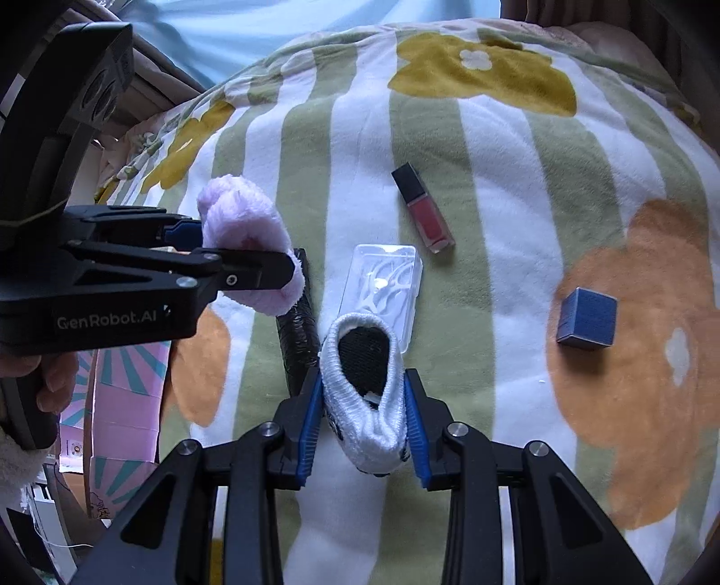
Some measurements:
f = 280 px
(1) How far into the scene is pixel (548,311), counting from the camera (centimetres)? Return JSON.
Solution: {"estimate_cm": 17.8}
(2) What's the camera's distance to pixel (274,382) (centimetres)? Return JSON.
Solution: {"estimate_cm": 22.5}
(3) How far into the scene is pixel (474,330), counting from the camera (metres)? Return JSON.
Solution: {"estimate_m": 0.193}
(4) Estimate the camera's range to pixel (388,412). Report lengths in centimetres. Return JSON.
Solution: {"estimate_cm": 9.7}
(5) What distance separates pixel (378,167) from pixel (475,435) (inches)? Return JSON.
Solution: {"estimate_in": 9.9}
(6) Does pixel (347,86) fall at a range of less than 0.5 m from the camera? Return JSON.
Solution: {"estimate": true}
